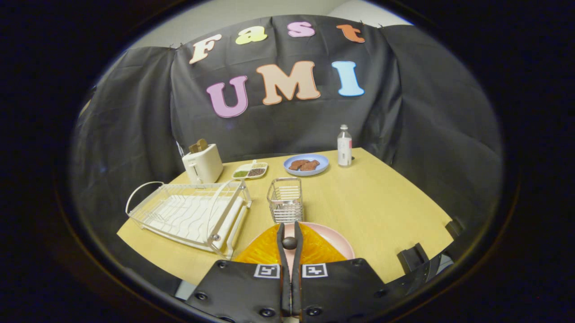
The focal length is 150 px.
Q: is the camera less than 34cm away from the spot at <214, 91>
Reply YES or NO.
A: NO.
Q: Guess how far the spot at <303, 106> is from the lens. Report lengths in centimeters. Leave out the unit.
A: 80.0
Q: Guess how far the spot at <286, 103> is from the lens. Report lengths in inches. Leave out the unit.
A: 31.3
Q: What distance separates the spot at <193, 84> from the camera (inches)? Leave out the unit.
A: 27.6
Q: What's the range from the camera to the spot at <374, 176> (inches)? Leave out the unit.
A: 19.9
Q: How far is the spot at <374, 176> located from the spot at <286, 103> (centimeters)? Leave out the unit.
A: 65.4
